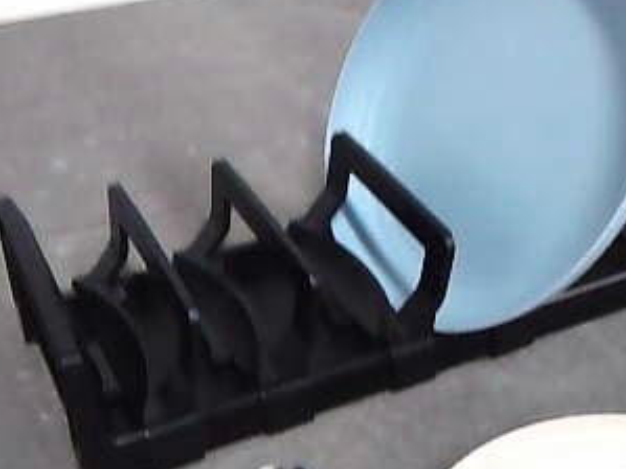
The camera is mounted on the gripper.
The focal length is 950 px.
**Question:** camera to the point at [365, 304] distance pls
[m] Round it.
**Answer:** Somewhere near 0.46 m.

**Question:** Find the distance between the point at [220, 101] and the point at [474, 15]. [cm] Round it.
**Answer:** Looks like 23 cm.

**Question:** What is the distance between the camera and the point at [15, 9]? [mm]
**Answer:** It's about 757 mm away.

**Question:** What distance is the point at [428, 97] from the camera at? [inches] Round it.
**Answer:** It's roughly 20 in from the lens.

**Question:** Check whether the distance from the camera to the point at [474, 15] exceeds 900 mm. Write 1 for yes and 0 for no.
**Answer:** 0

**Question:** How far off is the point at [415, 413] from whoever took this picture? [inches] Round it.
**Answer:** The point at [415, 413] sits about 17 in away.

